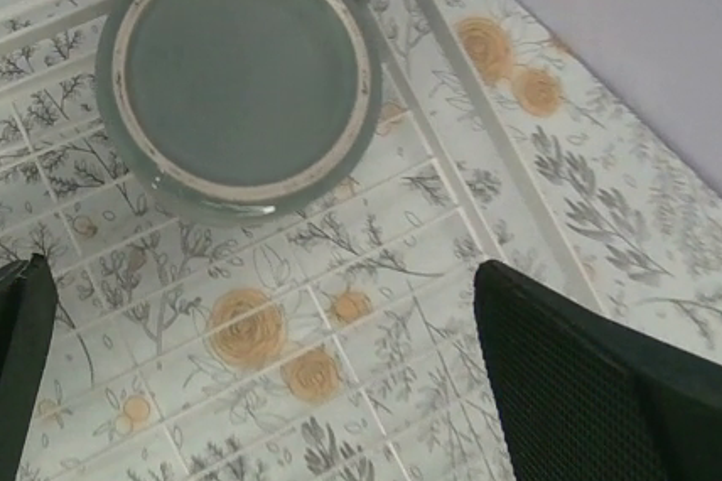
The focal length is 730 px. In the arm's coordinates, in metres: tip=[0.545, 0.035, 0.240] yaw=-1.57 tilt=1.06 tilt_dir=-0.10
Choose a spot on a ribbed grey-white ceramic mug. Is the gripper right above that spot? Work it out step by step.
Ribbed grey-white ceramic mug: at (238, 49)
Spot straight below the gripper: (185, 292)
Offset right in the image ≈ 0.008 m
Offset up in the image ≈ 0.081 m
Image right, in the arm's axes = (cos(yaw), sin(yaw)) = (cos(-1.57), sin(-1.57)) = (0.001, -1.000)
Image up, in the arm's axes = (-sin(yaw), cos(yaw)) = (1.000, 0.001)
Move = offset right · image right + offset up · image up = 0.008 · (0.001, -1.000) + 0.081 · (1.000, 0.001) = (0.081, -0.008) m
Target = tip + move = (0.545, 0.035) + (0.081, -0.008) = (0.626, 0.027) m
Length of the move = √(0.081² + (-0.008)²) = 0.081 m
Lined up (within 0.02 m)? 0.081 ≥ 0.02, so no
